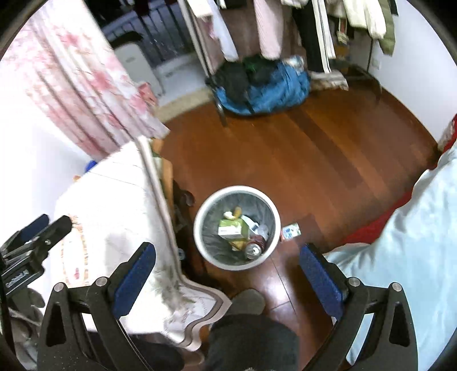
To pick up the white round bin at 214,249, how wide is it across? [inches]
10 in or so.
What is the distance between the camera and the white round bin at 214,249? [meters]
Estimated at 0.54 m.
